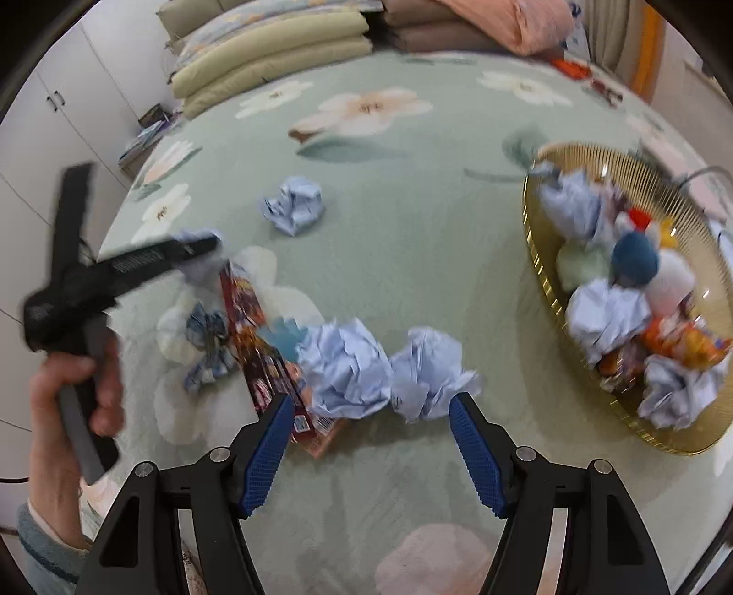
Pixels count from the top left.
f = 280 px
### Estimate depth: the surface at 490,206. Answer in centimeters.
About 22.7 cm from the camera.

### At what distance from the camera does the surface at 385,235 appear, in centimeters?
The surface at 385,235 sits about 23.0 cm away.

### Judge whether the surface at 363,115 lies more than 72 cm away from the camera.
no

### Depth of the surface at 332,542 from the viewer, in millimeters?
That's 146 mm.

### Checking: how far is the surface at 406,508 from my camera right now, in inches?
I'd say 5.9 in.

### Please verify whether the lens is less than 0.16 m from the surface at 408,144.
no

